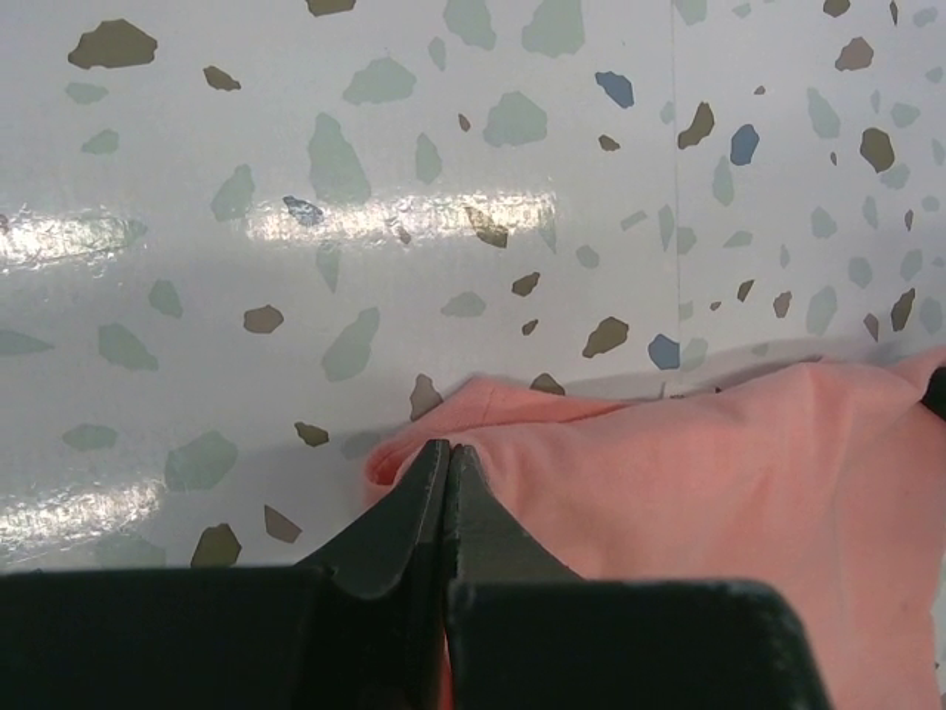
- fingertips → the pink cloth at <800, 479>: 131 mm
